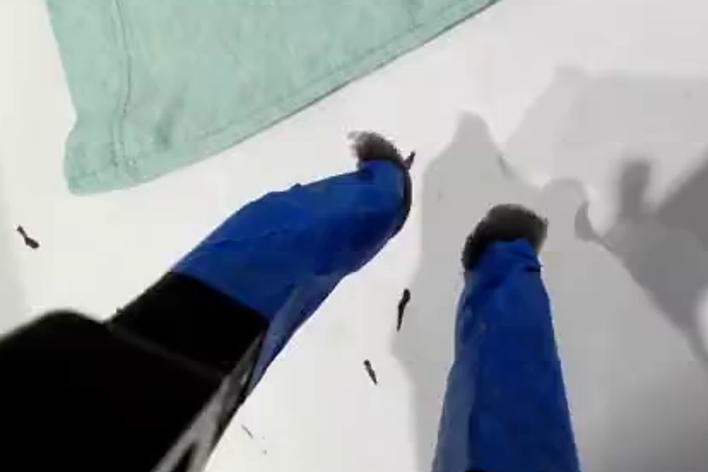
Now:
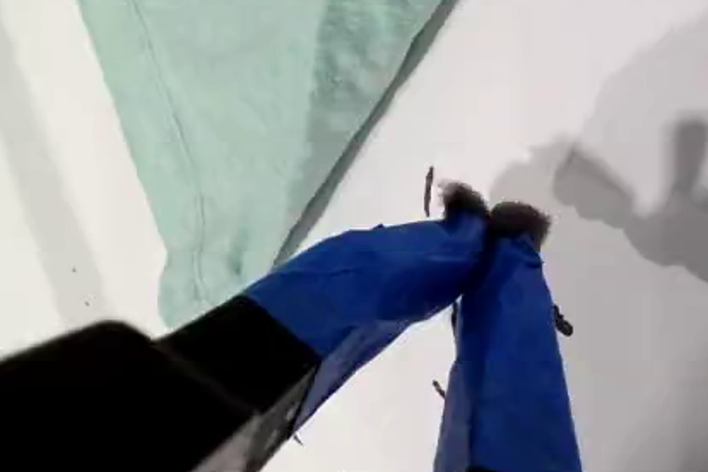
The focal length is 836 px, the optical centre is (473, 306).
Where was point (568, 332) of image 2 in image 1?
hidden
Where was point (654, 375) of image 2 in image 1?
[592, 403]
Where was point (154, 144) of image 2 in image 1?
out of view
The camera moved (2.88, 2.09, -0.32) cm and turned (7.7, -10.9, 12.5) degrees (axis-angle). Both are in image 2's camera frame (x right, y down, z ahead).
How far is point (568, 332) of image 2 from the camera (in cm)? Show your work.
Match in image 1: hidden, so can't triangulate
Depth by eye ≈ 18.6 cm
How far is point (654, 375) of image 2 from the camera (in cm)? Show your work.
Match in image 1: (592, 403)
Lens distortion: small
Corrected for the turn = (592, 403) rotated by (-7.7, 10.9, -12.5) degrees = (798, 478)
Disparity in x = 798 - 654 = 144 px
Pixels from centre = 798 - 473 = 325 px
Depth = (focal length × move right - pixels from centre × move ahead) / disparity = (836 × 2.88 - 325 × (-0.32)) / 144 = (2407.68 - (-104)) / 144 = 2511.68 / 144 = 17.4 cm
